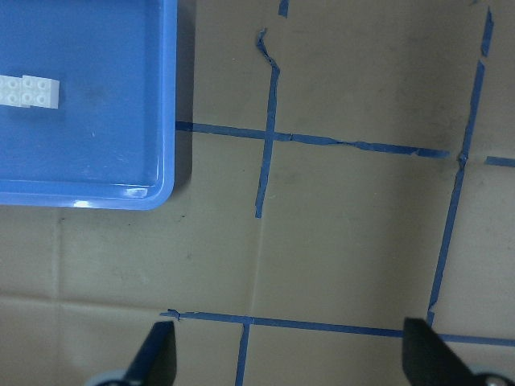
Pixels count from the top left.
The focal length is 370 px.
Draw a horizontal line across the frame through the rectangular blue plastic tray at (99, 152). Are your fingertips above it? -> No.
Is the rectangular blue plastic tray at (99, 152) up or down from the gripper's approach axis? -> In the end effector's frame, pointing straight at the rectangular blue plastic tray at (99, 152) requires the gripper to move up.
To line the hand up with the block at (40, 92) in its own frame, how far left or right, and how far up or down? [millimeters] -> To center the block at (40, 92) on the tool axis, the gripper moves 255 millimeters left and 141 millimeters up.
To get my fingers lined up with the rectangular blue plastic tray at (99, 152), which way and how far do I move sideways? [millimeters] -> Taken left-right from the claw, the rectangular blue plastic tray at (99, 152) is located 203 millimeters left.
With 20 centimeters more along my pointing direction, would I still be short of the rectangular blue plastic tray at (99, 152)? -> Yes.
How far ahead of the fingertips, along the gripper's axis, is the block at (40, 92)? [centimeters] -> The approach depth from the fingertips to the block at (40, 92) is about 27.0 centimeters.
